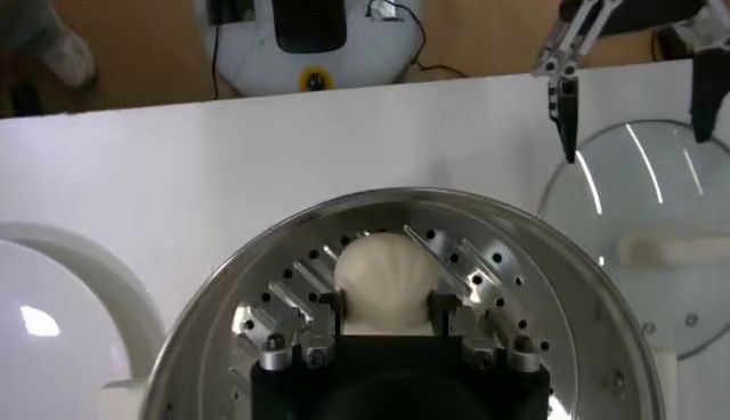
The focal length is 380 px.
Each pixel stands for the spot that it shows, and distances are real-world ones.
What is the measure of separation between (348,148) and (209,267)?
19.7cm

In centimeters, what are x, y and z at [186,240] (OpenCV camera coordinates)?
(-19.5, 2.7, 40.1)

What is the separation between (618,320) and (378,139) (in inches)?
10.95

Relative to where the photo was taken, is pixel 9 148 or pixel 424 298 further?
pixel 9 148

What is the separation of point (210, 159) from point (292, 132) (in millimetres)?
91

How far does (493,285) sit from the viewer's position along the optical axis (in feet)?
0.913

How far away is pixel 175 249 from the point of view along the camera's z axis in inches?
15.76

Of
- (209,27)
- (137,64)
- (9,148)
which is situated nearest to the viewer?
(9,148)

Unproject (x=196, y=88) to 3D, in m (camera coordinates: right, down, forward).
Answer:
(-0.526, -0.383, 1.147)

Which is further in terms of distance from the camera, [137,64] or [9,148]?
[137,64]

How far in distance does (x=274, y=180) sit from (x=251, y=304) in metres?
0.177

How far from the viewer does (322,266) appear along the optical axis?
0.267 meters

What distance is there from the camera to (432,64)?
1.154 meters

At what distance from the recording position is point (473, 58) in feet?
3.835

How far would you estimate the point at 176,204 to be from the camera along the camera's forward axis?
0.399 metres

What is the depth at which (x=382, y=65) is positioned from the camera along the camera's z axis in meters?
0.927

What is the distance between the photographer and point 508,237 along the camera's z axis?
0.273m

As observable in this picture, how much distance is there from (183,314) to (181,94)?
44.77 inches

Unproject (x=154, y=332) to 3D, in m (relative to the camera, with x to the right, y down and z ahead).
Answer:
(-0.230, 0.126, 0.402)

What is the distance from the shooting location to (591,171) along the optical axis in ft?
1.430

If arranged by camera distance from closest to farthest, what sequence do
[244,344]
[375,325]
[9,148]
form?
[375,325] → [244,344] → [9,148]

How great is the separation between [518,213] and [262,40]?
858 millimetres

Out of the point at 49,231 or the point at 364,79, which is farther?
the point at 364,79
